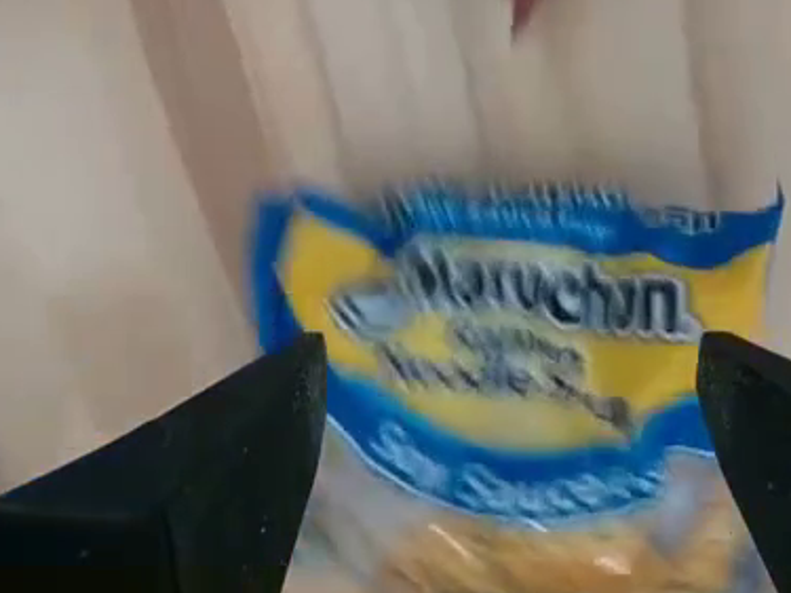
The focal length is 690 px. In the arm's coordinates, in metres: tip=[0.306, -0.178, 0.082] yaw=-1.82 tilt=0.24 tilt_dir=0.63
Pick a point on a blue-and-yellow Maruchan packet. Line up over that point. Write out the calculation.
Blue-and-yellow Maruchan packet: pixel (511, 302)
Going straight down, the gripper lands at: (547, 260)
Error right in the image ≈ -0.008 m
Error up in the image ≈ -0.011 m
Image right, in the arm's axes = (cos(yaw), sin(yaw)) = (cos(-1.82), sin(-1.82)) = (-0.247, -0.969)
Image up, in the arm's axes = (-sin(yaw), cos(yaw)) = (0.969, -0.247)
Move = error right · image right + error up · image up = -0.008 · (-0.247, -0.969) + (-0.011) · (0.969, -0.247) = (-0.009, 0.010) m
Target = tip + move = (0.306, -0.178) + (-0.009, 0.010) = (0.297, -0.168) m
Length of the move = √((-0.009)² + 0.010²) = 0.013 m
Already lined up (within 0.02 m)? 0.013 < 0.02, so yes
